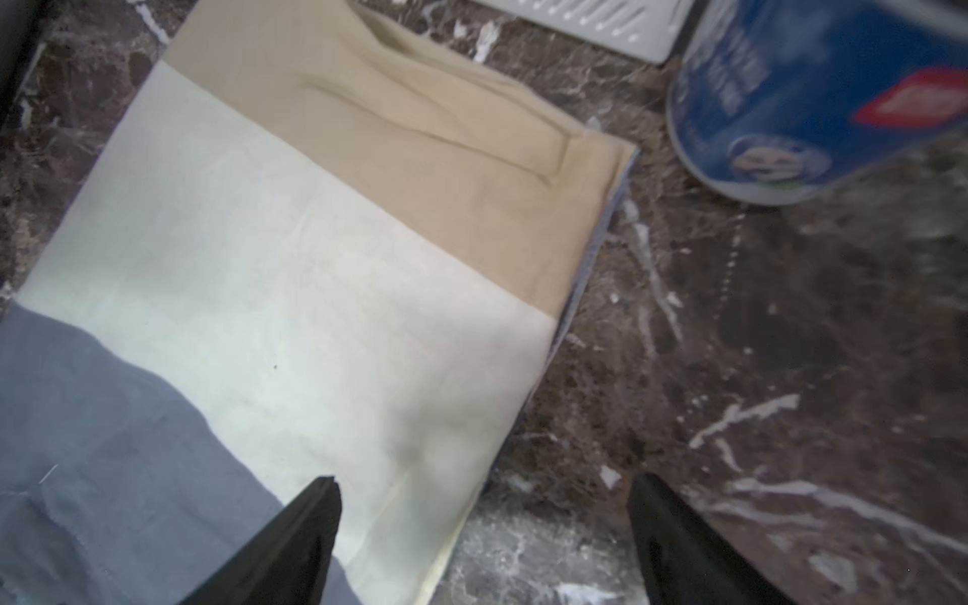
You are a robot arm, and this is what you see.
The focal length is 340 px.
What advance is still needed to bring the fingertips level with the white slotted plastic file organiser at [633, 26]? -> 0.086 m.
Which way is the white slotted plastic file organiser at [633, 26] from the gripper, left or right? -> Right.
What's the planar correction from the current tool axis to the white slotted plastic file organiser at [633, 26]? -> Right 0.053 m, up 0.116 m.
